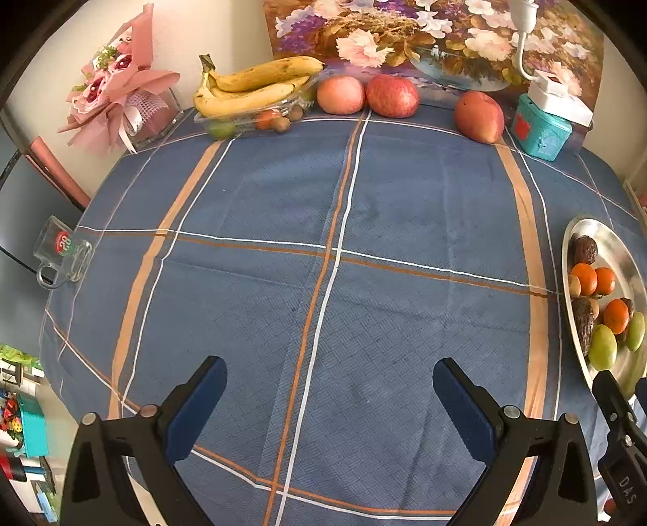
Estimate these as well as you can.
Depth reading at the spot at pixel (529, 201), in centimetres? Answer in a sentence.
It's 20.7cm away.
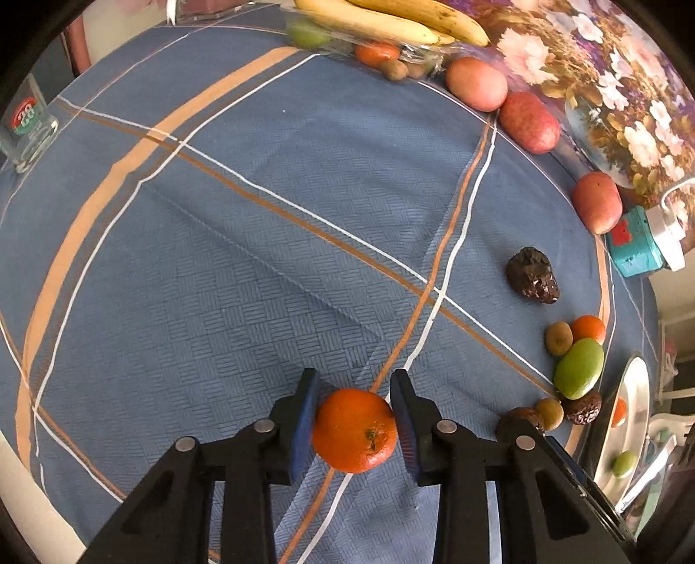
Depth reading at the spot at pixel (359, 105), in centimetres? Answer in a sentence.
It's 17.1cm away.
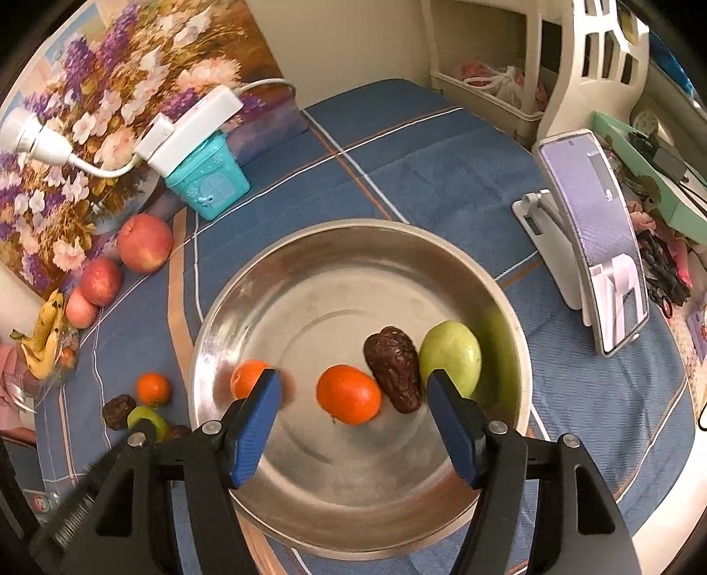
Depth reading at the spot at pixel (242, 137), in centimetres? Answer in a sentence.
It's 28.7cm away.
